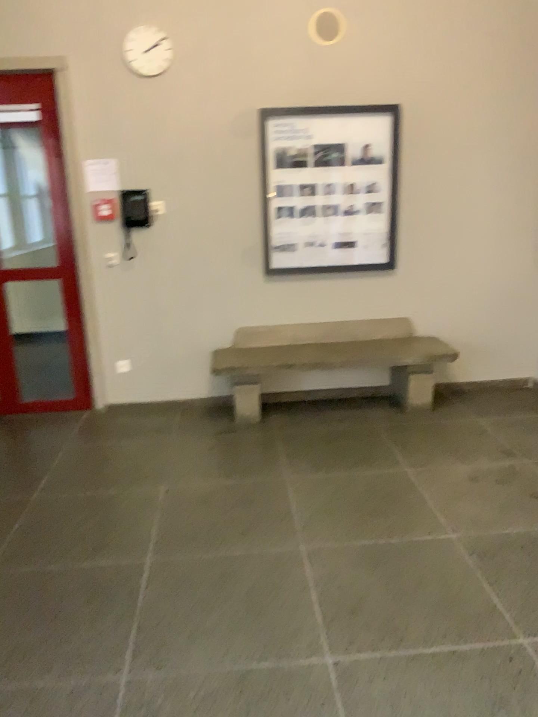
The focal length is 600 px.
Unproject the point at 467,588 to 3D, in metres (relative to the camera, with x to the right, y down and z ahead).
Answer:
(0.79, 0.94, 2.37)

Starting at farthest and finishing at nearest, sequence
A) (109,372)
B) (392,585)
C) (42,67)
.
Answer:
(109,372)
(42,67)
(392,585)

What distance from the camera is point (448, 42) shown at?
4.08m

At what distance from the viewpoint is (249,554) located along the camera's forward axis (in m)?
2.66

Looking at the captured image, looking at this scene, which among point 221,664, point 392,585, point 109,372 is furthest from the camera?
point 109,372

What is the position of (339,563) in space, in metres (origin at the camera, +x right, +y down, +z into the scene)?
(0.31, 0.91, 2.57)

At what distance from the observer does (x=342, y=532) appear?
2807 mm

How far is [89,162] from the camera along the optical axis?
409 centimetres

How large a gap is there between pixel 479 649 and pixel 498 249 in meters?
3.16

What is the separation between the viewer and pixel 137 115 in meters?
4.03

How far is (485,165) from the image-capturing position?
430 centimetres

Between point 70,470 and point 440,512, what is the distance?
2.13 metres

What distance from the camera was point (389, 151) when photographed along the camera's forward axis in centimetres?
422

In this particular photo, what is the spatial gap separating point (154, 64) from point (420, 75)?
5.94 ft

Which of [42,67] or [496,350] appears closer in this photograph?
[42,67]

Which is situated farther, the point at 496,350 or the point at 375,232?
the point at 496,350

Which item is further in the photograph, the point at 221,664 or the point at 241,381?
the point at 241,381

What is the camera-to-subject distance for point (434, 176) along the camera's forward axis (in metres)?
4.30

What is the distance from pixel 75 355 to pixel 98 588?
228cm

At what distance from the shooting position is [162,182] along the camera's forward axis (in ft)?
13.7

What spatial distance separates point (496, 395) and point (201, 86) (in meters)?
3.06

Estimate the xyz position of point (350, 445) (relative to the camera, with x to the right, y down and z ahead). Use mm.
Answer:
(524, 603, 3803)

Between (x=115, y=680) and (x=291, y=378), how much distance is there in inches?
104
